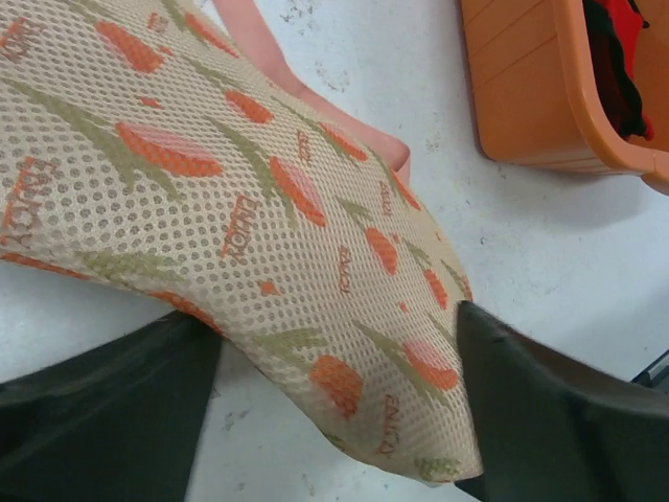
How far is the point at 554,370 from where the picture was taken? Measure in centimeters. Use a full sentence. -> The point at 554,370 has a depth from the camera of 8.4 centimeters.
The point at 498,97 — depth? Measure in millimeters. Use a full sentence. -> The point at 498,97 sits 319 millimeters from the camera.
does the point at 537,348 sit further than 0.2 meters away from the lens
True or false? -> False
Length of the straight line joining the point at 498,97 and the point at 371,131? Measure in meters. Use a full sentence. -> The point at 498,97 and the point at 371,131 are 0.101 meters apart.
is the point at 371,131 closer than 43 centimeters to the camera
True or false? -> True
